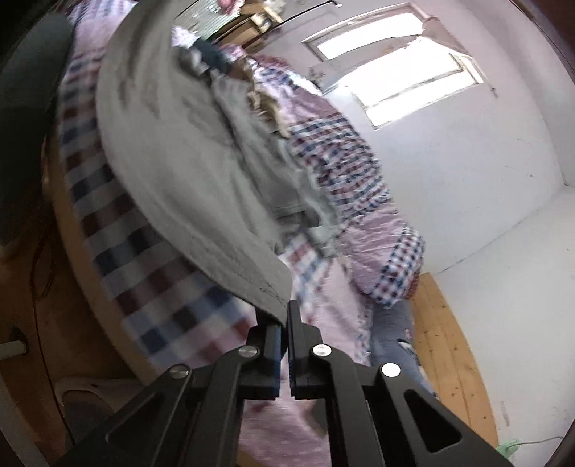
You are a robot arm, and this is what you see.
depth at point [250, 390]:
62 mm.
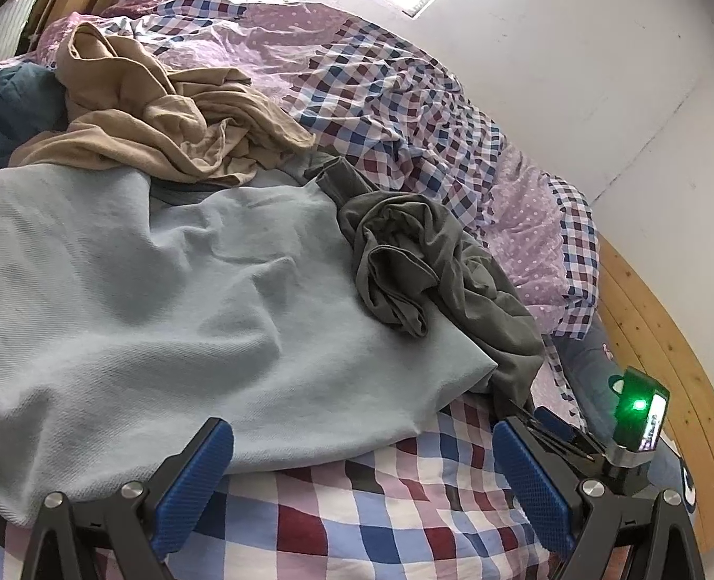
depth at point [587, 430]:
586 mm.
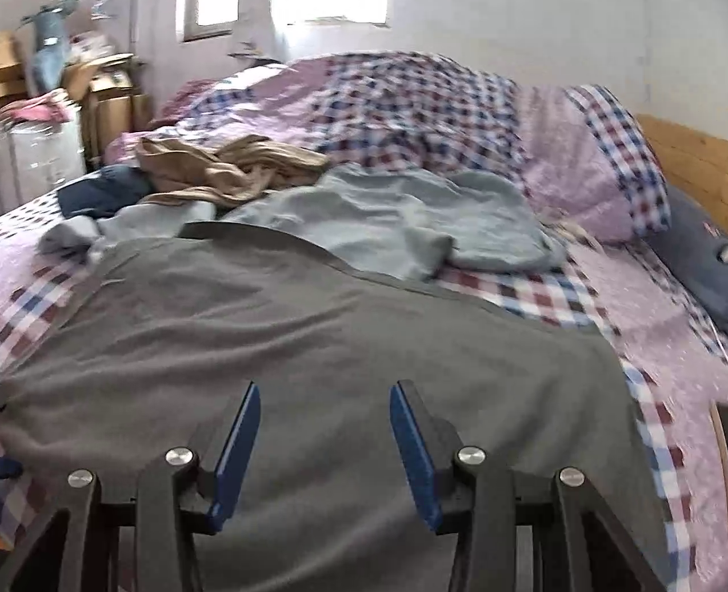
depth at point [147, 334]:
221 mm.
